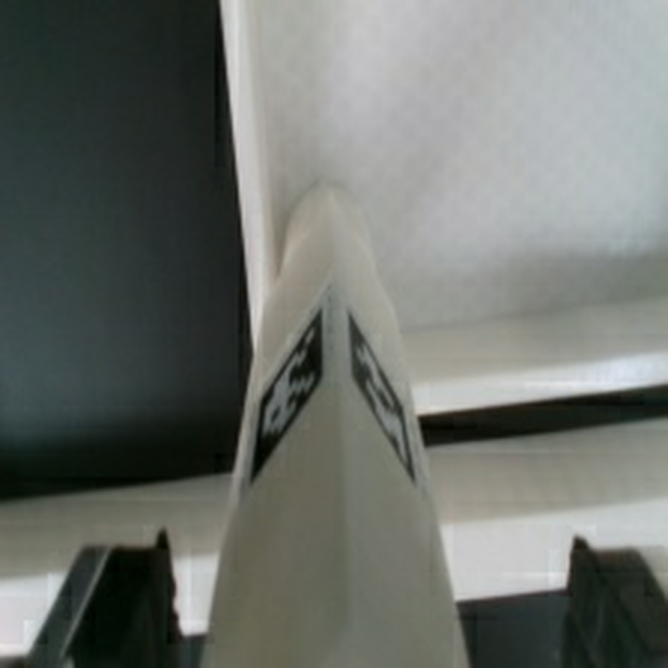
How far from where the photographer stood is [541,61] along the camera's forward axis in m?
0.16

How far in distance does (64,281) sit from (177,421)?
51 millimetres

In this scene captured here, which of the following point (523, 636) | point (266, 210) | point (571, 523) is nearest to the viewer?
point (266, 210)

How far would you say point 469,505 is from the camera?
0.18 m

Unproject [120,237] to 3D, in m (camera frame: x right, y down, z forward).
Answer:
(-0.080, -0.019, 0.174)

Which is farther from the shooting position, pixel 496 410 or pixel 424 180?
pixel 496 410

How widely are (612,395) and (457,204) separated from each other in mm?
84

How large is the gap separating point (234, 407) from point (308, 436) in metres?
0.11

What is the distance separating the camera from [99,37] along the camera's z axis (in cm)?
15.8

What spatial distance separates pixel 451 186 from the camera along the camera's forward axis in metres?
0.17

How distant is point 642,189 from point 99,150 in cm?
19.7

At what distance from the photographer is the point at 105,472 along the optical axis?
196 mm

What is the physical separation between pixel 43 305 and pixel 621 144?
21.7cm

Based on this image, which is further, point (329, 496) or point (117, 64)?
point (117, 64)

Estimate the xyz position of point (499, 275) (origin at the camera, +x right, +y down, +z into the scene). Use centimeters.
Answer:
(6.2, -1.1, 18.1)

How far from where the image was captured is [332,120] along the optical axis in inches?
6.49

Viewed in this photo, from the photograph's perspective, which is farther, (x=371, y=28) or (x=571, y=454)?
(x=571, y=454)

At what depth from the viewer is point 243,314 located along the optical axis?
7.19 inches

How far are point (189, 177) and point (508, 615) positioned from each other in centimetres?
17.8

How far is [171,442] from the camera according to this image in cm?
19.4

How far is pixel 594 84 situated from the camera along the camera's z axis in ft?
0.55

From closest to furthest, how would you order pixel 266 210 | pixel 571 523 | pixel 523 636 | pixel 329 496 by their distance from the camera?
pixel 329 496 → pixel 266 210 → pixel 571 523 → pixel 523 636

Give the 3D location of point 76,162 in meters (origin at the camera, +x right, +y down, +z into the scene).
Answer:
(-0.093, -0.033, 0.167)
